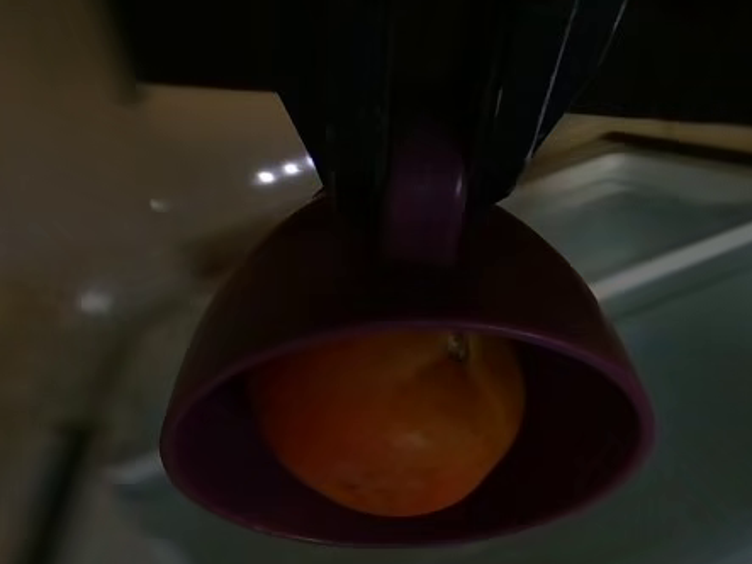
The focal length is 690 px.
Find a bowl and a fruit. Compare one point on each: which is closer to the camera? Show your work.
Bowl: pixel (404, 287), depth ≈ 7.7 cm
Fruit: pixel (386, 417), depth ≈ 9.8 cm
Depths: 7.7 < 9.8
Closer: bowl
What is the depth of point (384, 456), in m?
0.101
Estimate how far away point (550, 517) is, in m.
0.115
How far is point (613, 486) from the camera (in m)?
0.107
